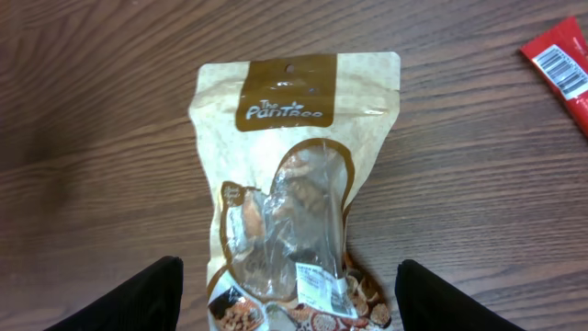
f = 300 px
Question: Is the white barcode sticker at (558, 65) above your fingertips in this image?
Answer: Yes

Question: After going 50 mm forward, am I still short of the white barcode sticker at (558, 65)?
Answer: Yes

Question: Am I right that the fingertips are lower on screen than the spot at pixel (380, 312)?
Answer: No

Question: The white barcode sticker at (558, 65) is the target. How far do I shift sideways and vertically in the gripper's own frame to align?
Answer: 162 mm to the right / 51 mm up

